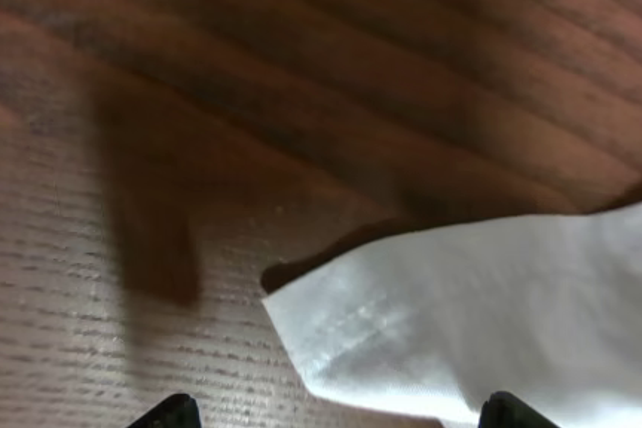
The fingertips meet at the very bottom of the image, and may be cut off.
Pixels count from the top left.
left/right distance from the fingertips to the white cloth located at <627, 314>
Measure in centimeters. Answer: 7.9 centimeters to the right.
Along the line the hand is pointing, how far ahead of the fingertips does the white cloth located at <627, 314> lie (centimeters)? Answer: Approx. 3.9 centimeters.
